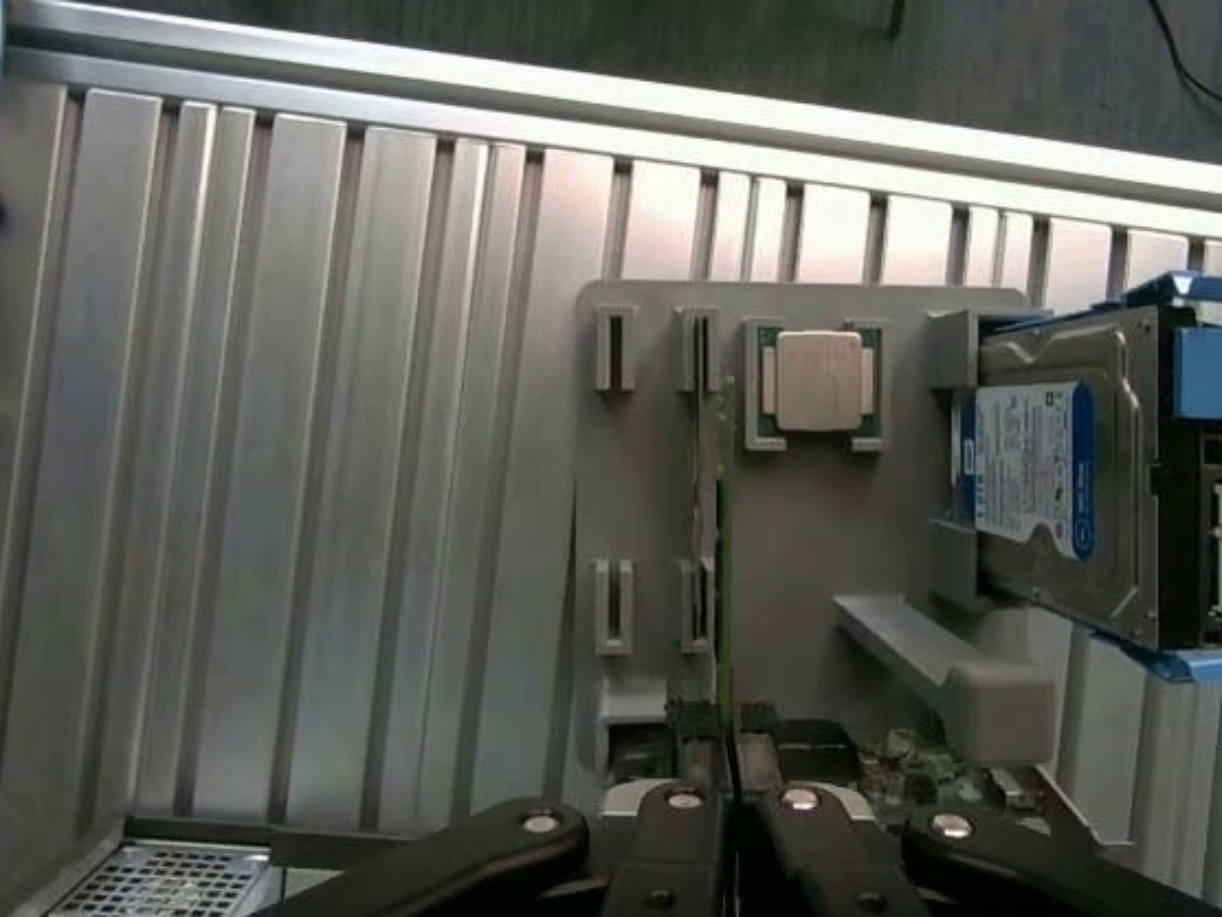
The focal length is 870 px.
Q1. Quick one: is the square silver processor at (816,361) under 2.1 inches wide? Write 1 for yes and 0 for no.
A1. 1

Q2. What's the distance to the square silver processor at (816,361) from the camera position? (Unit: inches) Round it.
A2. Around 15 inches.

